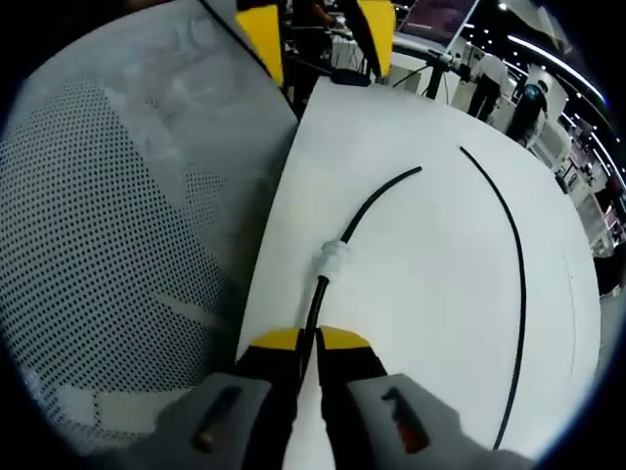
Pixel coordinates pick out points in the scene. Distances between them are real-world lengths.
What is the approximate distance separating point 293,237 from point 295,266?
1.05 inches

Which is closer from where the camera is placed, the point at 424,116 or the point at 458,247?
the point at 458,247

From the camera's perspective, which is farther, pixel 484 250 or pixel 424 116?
pixel 424 116

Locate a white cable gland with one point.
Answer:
(331,260)

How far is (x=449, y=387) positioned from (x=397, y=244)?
139 millimetres

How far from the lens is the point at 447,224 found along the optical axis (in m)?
0.187

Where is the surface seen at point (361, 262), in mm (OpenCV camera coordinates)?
(40, 21, 164)

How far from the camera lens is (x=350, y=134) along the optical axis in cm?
26.0

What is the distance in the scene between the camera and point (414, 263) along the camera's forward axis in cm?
16.3

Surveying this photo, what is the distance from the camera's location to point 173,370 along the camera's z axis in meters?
0.095

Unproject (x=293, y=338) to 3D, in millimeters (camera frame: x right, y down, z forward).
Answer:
(-9, 50, 94)

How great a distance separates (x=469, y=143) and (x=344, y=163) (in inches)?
12.07

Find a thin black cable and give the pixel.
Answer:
(366, 207)

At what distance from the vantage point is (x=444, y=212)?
0.195 meters

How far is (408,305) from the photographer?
145 mm

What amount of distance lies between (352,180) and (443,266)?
0.418 feet

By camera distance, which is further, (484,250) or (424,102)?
(424,102)

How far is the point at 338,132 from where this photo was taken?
0.855 feet

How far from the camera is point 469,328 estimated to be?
0.429 ft
